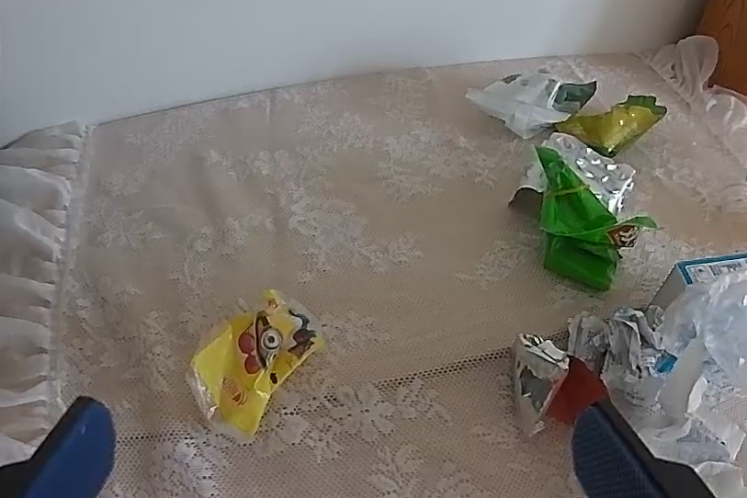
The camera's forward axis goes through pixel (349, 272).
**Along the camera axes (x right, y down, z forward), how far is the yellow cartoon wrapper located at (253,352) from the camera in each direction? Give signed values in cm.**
(-4.5, 4.9, 28.3)

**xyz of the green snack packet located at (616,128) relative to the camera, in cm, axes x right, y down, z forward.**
(22.1, -10.3, 41.0)

